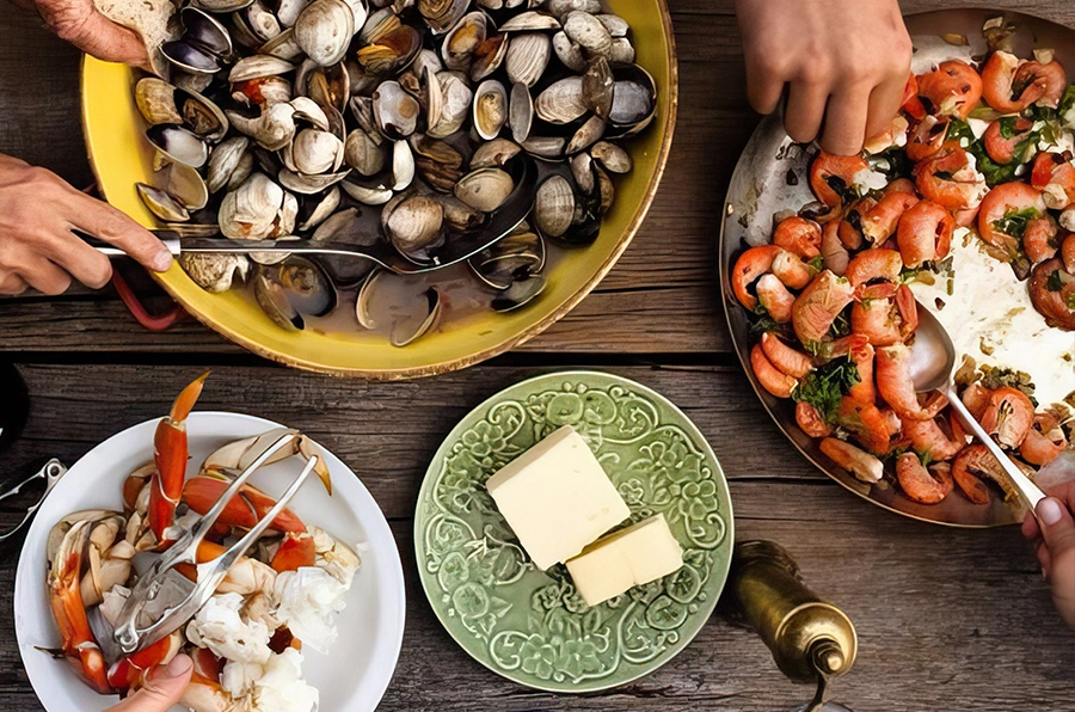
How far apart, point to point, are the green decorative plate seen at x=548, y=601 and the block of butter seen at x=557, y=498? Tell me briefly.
They're about 3.3 inches apart.
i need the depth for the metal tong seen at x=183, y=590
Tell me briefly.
Approximately 28.1 inches.
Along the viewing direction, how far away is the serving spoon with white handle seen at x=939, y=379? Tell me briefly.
The depth is 29.2 inches.
